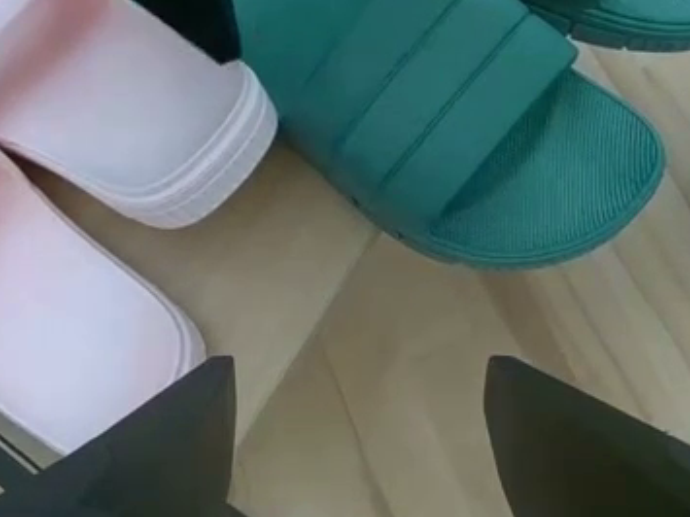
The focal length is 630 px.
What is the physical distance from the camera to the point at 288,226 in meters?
0.29

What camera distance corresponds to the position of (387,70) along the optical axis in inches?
9.60

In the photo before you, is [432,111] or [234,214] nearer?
[432,111]

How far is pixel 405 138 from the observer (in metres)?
0.24

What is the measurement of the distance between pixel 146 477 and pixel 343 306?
368 mm

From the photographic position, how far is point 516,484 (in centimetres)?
9.5

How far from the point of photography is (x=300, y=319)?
0.919ft

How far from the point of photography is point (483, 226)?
0.26 metres

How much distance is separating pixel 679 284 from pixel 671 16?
0.642ft

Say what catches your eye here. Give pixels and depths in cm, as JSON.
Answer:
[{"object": "teal slide", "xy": [449, 80], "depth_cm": 24.4}]

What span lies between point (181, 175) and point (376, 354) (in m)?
0.21

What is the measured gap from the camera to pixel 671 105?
1.466 feet

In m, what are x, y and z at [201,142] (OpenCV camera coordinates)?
(-0.062, -0.049, 0.267)

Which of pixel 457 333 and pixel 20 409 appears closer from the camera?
pixel 20 409

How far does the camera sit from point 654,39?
0.28 m

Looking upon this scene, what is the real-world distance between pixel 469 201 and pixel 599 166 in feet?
0.18

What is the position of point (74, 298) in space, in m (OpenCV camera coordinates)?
(-0.115, 0.017, 0.262)

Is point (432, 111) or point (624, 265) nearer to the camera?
point (432, 111)
